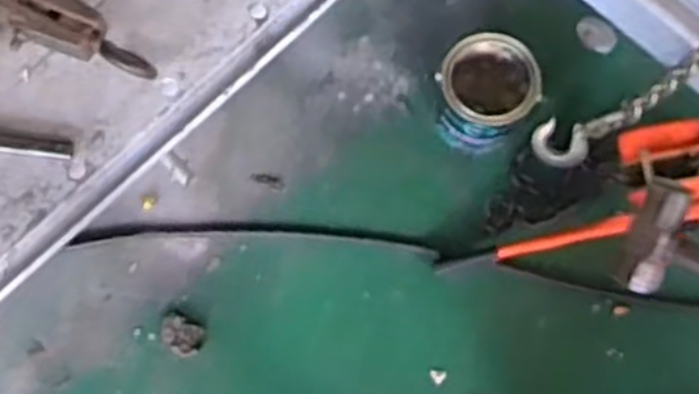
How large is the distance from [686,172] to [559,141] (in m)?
0.24

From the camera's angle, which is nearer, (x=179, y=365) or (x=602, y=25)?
(x=602, y=25)

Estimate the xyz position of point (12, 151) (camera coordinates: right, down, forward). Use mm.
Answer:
(-404, -54, 1043)

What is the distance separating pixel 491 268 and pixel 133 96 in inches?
30.16

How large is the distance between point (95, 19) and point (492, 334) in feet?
2.90

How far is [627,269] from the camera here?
2.976 ft

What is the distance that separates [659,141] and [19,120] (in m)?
0.98

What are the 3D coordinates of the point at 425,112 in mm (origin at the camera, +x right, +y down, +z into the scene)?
(139, -158, 1667)

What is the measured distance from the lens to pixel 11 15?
1.06 metres

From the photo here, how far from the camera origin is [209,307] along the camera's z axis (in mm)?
1556

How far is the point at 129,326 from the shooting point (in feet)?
5.12

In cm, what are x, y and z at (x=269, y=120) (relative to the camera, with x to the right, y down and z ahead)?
(-15.0, -14.3, 165.1)

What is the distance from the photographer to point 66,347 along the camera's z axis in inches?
61.13

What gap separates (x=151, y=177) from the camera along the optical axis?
164.2cm

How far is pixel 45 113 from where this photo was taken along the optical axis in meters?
1.07

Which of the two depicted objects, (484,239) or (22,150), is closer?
(22,150)

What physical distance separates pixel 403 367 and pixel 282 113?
0.51 m

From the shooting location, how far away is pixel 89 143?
3.447ft

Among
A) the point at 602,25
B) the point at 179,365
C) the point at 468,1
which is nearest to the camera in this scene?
the point at 602,25

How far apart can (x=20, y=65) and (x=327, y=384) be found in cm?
75.6

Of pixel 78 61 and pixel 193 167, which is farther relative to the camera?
pixel 193 167

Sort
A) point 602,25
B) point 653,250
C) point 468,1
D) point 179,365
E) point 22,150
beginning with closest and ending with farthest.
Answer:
point 653,250
point 22,150
point 602,25
point 179,365
point 468,1

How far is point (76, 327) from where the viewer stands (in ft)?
5.12
